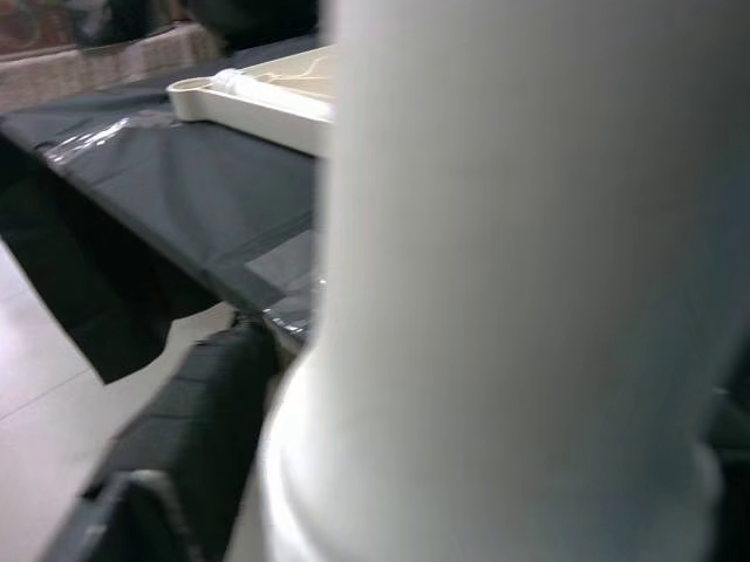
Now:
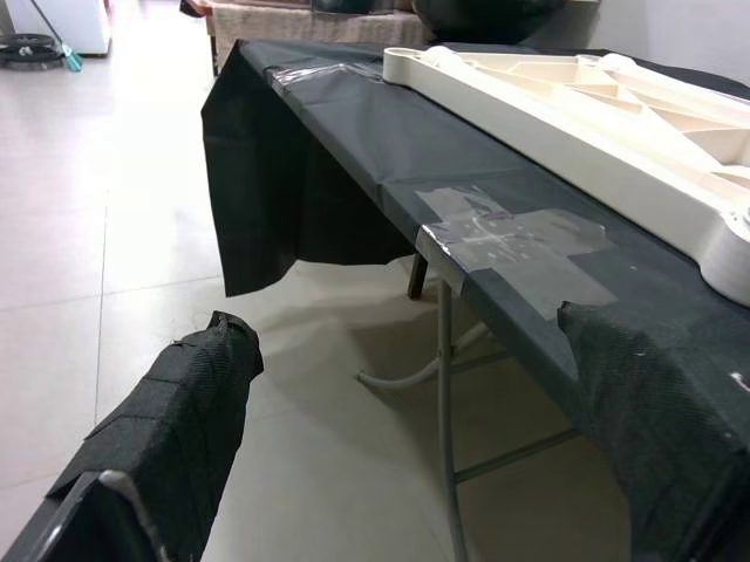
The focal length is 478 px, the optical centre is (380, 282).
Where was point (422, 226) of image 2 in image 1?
[264, 311]
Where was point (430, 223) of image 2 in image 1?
[272, 303]
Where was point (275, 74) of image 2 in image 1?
[49, 152]
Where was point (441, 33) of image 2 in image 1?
[232, 38]
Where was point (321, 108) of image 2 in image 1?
[115, 183]
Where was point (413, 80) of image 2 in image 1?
[211, 113]
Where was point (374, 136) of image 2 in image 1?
[184, 202]
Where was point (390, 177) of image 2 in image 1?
[215, 254]
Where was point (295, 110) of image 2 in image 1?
[86, 193]
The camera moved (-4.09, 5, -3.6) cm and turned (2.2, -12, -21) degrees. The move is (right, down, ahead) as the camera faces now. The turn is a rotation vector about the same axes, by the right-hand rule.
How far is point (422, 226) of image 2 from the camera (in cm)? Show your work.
Same point in image 1: (264, 311)
Lens distortion: small
With the camera's turn undone = (264, 311) rotated by (-2.2, 12, 21) degrees = (358, 304)
Parallax in y = 304 − 226 = 78 px
Pixels from centre = 304 − 282 = 22 px
Depth = (focal length × move down − pixels from centre × move ahead) ÷ parallax = (478 × 5 − 22 × (-3.6)) ÷ 78 = (2390 − (-79.2)) ÷ 78 = 2469.2 ÷ 78 = 31.7 cm
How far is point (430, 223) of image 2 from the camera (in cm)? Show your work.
Same point in image 1: (272, 303)
Lens distortion: small
With the camera's turn undone = (272, 303) rotated by (-2.2, 12, 21) degrees = (368, 299)
Parallax in y = 299 − 223 = 76 px
Pixels from centre = 299 − 282 = 17 px
Depth = (focal length × move down − pixels from centre × move ahead) ÷ parallax = (478 × 5 − 17 × (-3.6)) ÷ 76 = (2390 − (-61.2)) ÷ 76 = 2451.2 ÷ 76 = 32.3 cm
